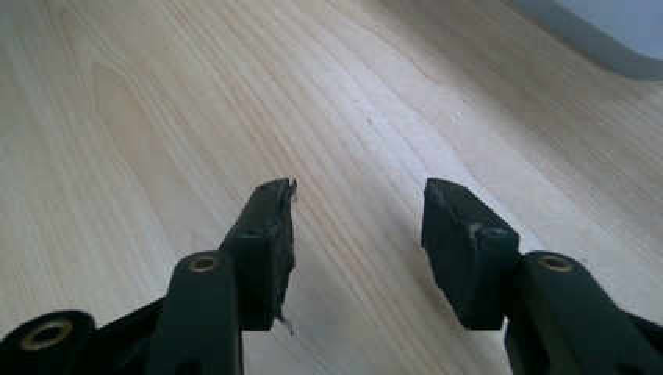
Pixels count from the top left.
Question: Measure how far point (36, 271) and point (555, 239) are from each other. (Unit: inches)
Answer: about 9.4 inches

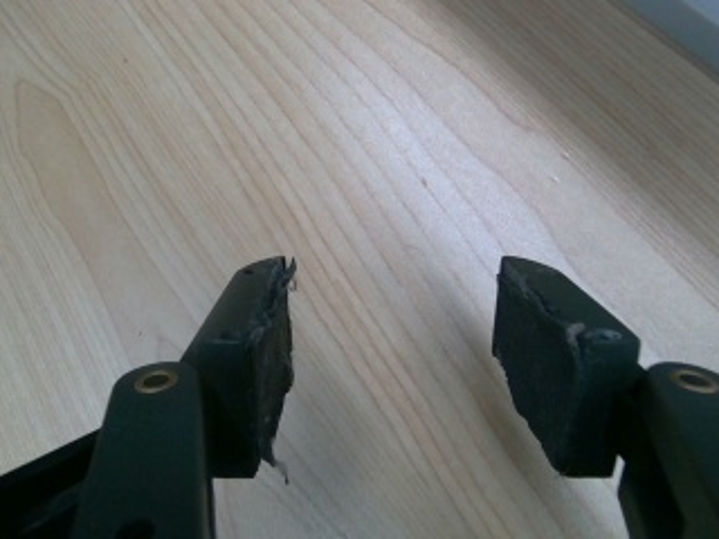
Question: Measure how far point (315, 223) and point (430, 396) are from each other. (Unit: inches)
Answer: about 2.4 inches

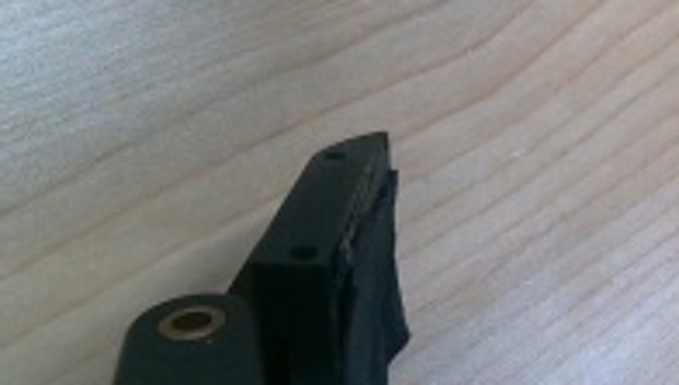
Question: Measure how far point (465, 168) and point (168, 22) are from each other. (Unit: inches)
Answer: about 2.2 inches

